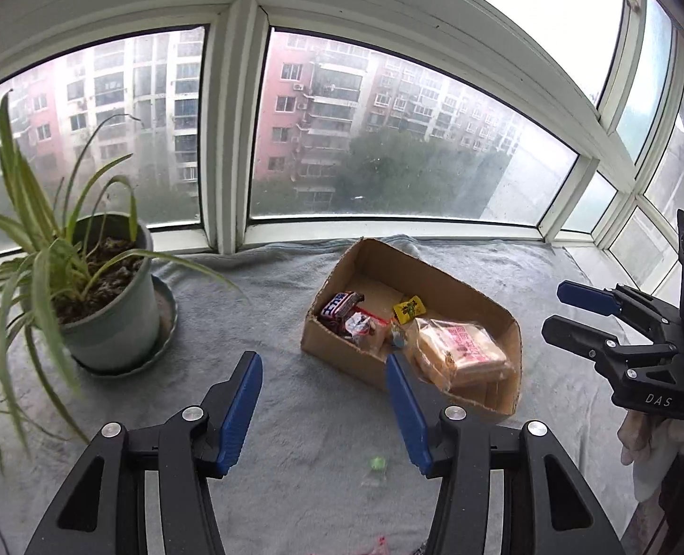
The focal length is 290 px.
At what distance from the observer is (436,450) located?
0.214 ft

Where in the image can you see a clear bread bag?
(464,352)

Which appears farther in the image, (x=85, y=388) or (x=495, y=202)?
(x=495, y=202)

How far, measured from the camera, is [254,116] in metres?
0.29

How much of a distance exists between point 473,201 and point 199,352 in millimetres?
584

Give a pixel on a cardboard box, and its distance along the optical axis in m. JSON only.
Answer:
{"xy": [428, 294], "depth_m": 0.404}

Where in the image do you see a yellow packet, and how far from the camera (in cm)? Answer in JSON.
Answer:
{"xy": [409, 309], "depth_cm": 38.9}

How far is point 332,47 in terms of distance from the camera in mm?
270

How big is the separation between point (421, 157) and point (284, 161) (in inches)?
9.07

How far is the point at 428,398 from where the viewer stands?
0.08m

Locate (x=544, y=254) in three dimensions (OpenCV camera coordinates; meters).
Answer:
(0.590, -0.069, 0.694)

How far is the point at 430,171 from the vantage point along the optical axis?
475mm

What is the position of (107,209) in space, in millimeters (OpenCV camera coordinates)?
(-328, -99, 301)

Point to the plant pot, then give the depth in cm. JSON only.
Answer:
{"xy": [117, 332], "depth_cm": 19.2}

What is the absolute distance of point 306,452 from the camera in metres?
0.24

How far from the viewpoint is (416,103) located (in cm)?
36.7

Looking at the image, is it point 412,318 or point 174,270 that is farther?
point 412,318

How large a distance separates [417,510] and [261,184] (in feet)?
1.47

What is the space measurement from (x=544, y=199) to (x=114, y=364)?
38.93 inches

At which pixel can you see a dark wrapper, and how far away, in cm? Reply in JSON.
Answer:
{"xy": [340, 305], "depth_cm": 31.9}

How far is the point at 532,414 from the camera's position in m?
0.32

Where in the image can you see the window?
(377,144)

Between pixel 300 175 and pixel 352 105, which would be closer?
pixel 352 105
